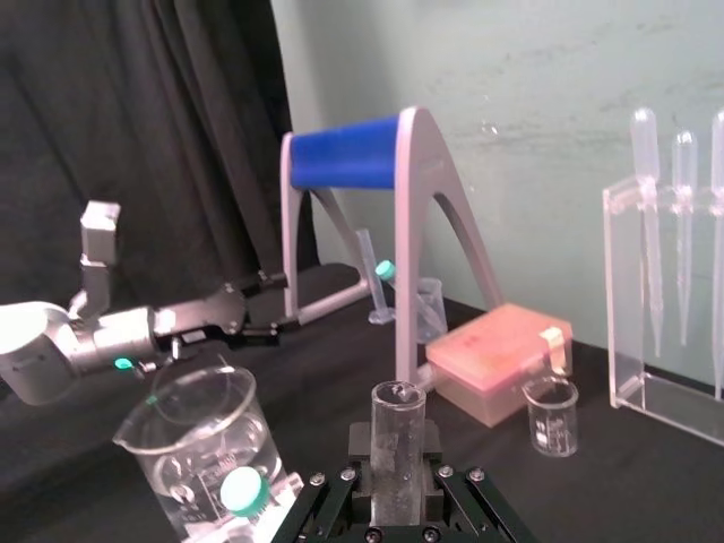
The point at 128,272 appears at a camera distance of 48.2 inches.
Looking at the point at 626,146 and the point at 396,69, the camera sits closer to the point at 626,146.
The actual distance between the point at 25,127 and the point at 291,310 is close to 35.9 inches.
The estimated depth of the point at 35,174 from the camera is 43.3 inches.
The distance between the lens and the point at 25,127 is 42.0 inches.
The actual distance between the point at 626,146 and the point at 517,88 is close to 8.1 inches.
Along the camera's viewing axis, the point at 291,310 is 26.5 inches out.
